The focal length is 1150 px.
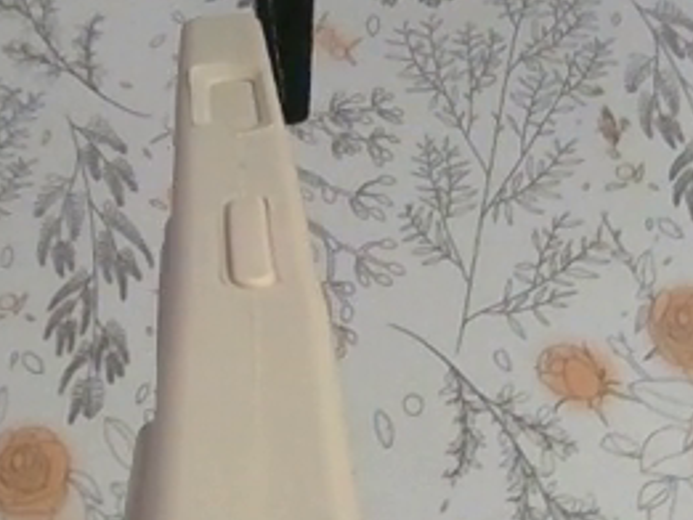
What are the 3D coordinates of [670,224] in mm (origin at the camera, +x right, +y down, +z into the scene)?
(100, -12, 376)

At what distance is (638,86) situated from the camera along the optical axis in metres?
0.40

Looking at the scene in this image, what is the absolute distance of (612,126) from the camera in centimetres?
39.2

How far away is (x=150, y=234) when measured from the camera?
37.2 cm

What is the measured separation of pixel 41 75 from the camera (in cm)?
40.1

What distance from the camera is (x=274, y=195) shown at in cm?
10.6

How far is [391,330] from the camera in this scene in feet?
1.17

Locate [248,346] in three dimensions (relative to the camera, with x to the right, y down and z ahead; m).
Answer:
(-0.008, 0.006, 0.088)

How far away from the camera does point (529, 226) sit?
375 millimetres

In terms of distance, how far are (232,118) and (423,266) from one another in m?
0.25

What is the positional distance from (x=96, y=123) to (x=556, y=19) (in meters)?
0.17

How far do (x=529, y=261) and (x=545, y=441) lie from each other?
0.06m

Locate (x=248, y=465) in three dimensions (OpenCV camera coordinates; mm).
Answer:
(-7, 14, 78)

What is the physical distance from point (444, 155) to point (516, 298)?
2.19 inches

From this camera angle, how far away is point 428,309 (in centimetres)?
36.1

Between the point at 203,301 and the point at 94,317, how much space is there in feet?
0.90

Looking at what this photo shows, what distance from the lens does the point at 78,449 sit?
1.113ft
